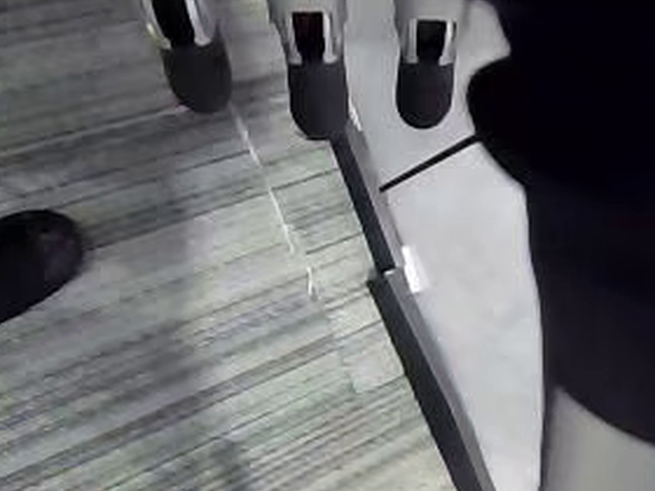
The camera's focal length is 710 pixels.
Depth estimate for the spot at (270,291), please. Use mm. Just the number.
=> 644
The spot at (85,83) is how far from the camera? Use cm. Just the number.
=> 60.7
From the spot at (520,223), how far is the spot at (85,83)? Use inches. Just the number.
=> 14.8
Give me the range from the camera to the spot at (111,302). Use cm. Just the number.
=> 59.6
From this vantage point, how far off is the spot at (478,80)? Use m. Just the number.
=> 0.065
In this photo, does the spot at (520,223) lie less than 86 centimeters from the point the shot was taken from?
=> yes
